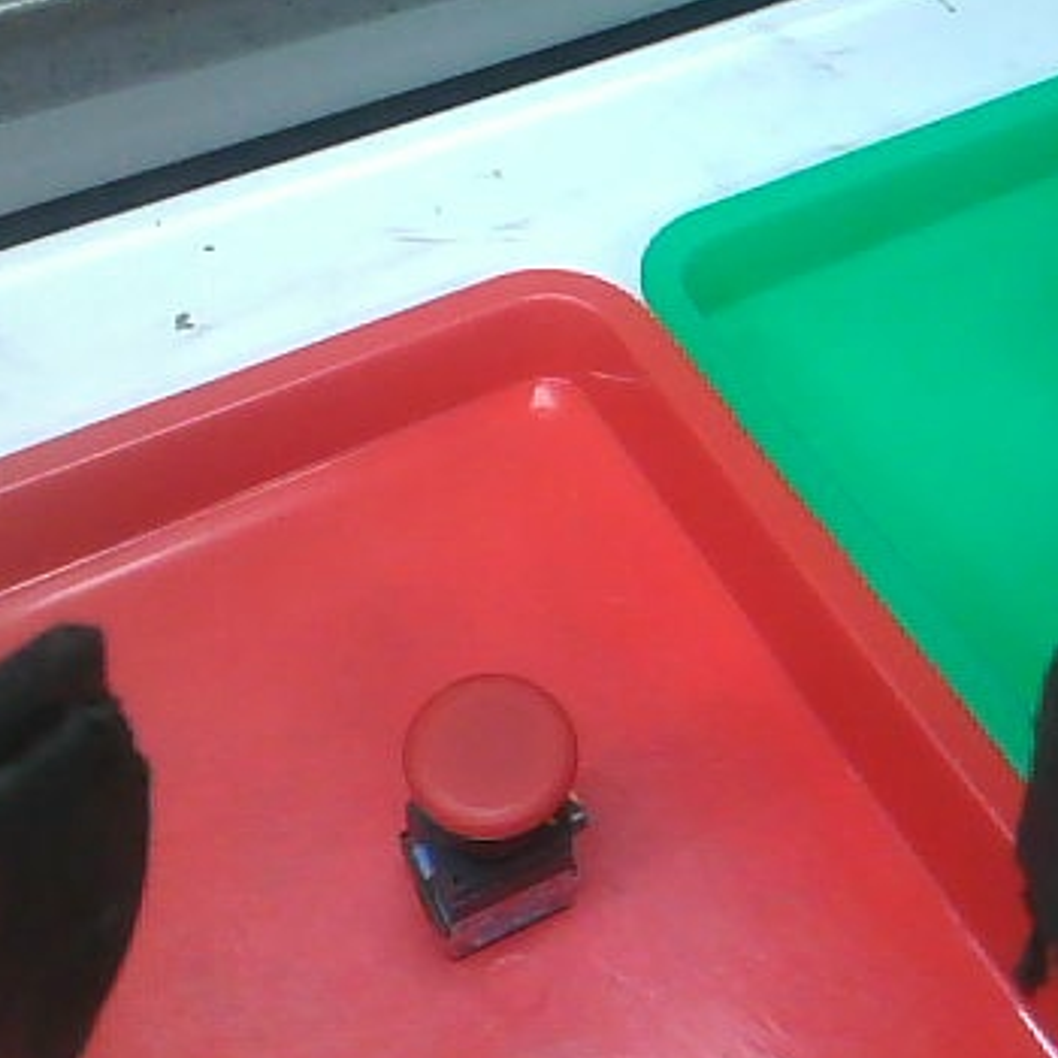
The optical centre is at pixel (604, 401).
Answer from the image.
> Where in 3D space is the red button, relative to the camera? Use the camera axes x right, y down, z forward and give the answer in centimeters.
(-2.4, 7.5, 32.1)
